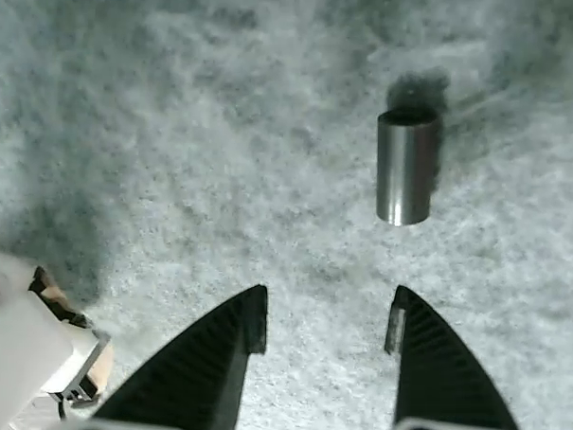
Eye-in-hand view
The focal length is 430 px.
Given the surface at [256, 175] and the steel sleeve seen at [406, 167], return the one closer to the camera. the steel sleeve seen at [406, 167]
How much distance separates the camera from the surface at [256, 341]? 112 millimeters
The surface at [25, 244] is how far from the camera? 214 millimeters
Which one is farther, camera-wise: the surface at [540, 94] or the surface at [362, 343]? the surface at [362, 343]
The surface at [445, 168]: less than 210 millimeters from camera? yes
